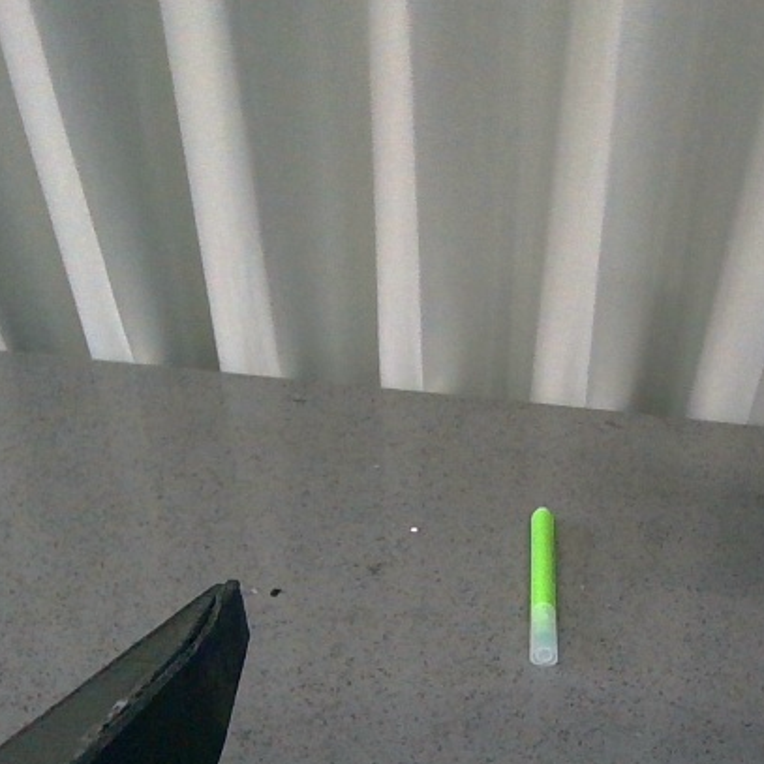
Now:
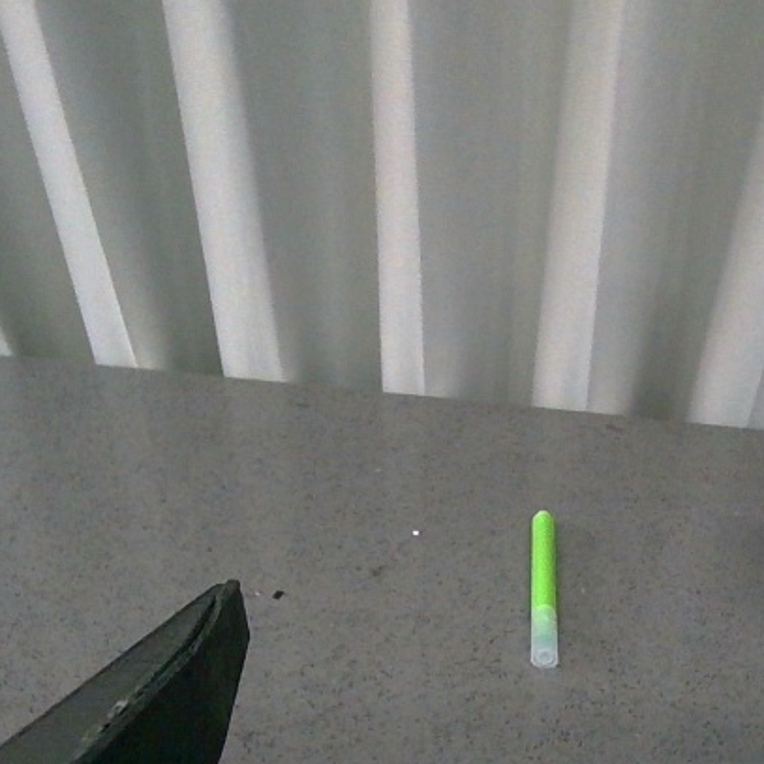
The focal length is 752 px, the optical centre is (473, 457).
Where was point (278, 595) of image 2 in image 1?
[275, 593]
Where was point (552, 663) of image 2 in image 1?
[552, 661]
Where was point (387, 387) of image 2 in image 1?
[385, 383]
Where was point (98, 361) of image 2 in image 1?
[94, 356]
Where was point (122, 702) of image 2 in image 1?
on the gripper
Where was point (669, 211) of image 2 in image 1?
[669, 206]
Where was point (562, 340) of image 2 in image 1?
[561, 336]
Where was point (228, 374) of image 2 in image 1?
[225, 369]
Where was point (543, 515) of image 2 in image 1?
[542, 512]
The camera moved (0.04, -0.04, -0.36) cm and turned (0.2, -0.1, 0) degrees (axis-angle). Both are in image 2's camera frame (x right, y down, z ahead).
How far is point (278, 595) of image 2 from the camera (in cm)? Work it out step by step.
Match in image 1: (275, 593)
Lens distortion: small
Corrected for the turn = (275, 593) rotated by (-0.2, 0.1, 0) degrees = (276, 596)
Disparity in x = 276 - 278 = -2 px, too small to triangulate
Estimated depth ≈ 46.4 cm
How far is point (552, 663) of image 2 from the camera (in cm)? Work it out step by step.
Match in image 1: (552, 661)
Lens distortion: small
Corrected for the turn = (552, 661) rotated by (-0.2, 0.1, 0) degrees = (553, 664)
Disparity in x = 553 - 552 = 1 px, too small to triangulate
Estimated depth ≈ 42.2 cm
